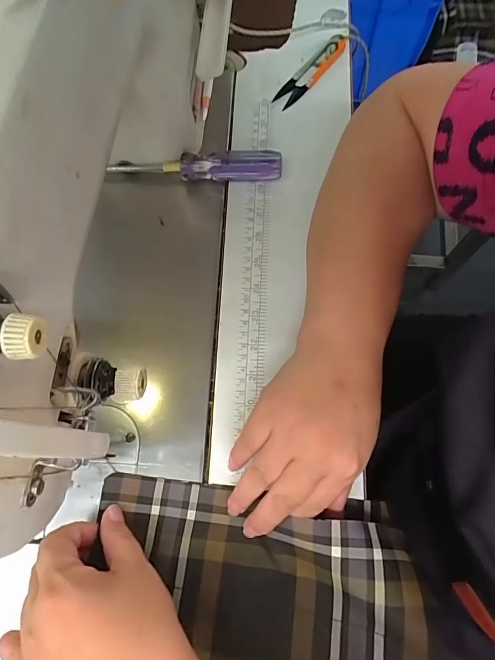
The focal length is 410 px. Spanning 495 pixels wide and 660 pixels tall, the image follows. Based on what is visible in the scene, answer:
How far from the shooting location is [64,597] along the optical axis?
227mm

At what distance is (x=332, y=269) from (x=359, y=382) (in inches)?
3.60

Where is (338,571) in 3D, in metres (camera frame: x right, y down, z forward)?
(0.059, 0.158, 0.268)

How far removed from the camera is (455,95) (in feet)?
0.951

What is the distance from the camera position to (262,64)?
0.431 metres

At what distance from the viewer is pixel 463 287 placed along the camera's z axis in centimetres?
100.8

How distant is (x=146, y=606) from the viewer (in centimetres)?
23.2

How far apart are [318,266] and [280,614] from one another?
0.251 metres

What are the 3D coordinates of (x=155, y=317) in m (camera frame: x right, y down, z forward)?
(-0.086, -0.012, 0.380)

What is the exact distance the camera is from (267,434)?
26.6 cm

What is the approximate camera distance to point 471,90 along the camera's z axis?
0.935ft

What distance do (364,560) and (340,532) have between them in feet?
0.070

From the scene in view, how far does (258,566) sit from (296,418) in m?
0.123

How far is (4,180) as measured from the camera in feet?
0.495

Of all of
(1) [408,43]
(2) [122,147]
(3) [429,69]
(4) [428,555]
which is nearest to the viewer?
(3) [429,69]

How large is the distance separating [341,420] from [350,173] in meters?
0.192

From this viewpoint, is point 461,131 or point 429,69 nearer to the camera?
point 461,131

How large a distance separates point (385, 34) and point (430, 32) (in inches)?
3.94

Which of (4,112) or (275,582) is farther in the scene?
(275,582)

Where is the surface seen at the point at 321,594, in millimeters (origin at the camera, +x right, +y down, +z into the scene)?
(50, 181, 279)

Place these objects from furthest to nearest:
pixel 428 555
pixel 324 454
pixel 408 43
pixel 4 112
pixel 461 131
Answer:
pixel 408 43 → pixel 428 555 → pixel 461 131 → pixel 324 454 → pixel 4 112

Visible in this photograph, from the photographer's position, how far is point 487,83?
278 millimetres

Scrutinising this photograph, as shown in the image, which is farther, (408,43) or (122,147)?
(408,43)
